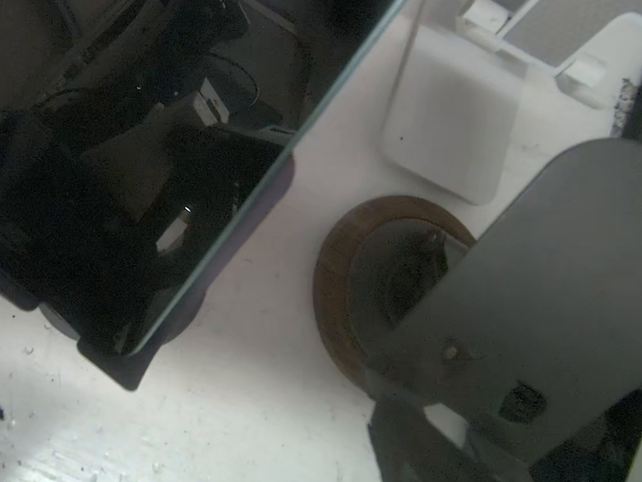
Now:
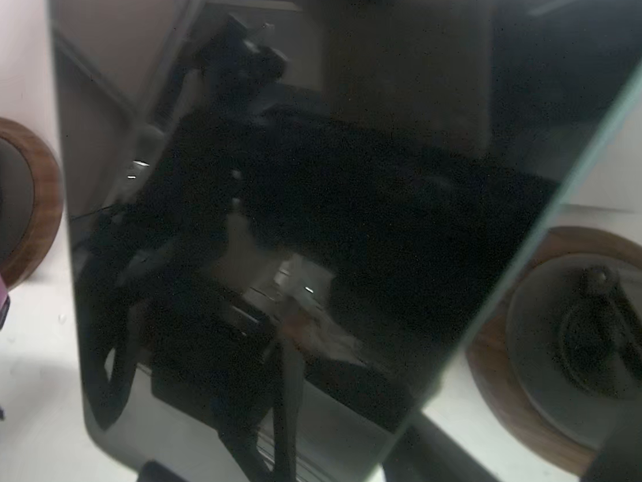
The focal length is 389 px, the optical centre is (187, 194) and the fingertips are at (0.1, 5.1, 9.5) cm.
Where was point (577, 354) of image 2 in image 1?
[395, 295]
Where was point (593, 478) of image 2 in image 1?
[371, 364]
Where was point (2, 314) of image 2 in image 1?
out of view
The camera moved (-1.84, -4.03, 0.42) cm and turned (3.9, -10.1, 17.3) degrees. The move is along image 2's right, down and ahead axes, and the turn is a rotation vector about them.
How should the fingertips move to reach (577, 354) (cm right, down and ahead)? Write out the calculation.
Match in image 1: (395, 295)
Lens distortion: small
Corrected for the turn = (395, 295) rotated by (-3.9, 10.1, -17.3) degrees = (526, 250)
Parallax in y = 250 − 354 = -104 px
Pixels from centre = 250 − 194 = 56 px
Depth = (focal length × move down − pixels from centre × move ahead) / parallax = (389 × (-4.03) − 56 × 0.42) / (-104) = (-1567.67 − 23.52) / (-104) = -1591.19 / (-104) = 15.3 cm
Right of the camera ≈ 15.4 cm
Down from the camera ≈ 5.9 cm
Offset = (right, down, depth) − fingertips = (15.4, 5.9, 15.3) − (0.1, 5.1, 9.5) = (15.3, 0.8, 5.8) cm
If I closed now, would that point be between the fingertips? no
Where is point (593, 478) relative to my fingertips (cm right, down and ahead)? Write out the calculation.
Match in image 1: (371, 364)
Lens distortion: small
Corrected for the turn = (371, 364) rotated by (-3.9, 10.1, -17.3) degrees = (526, 335)
Parallax in y = 335 − 478 = -143 px
Pixels from centre = 335 − 194 = 141 px
Depth = (focal length × move down − pixels from centre × move ahead) / parallax = (389 × (-4.03) − 141 × 0.42) / (-143) = (-1567.67 − 59.22) / (-143) = -1626.89 / (-143) = 11.4 cm
Right of the camera ≈ 11.9 cm
Down from the camera ≈ 7.8 cm
Offset = (right, down, depth) − fingertips = (11.9, 7.8, 11.4) − (0.1, 5.1, 9.5) = (11.8, 2.7, 1.9) cm
If I closed now, would that point be between the fingertips? no
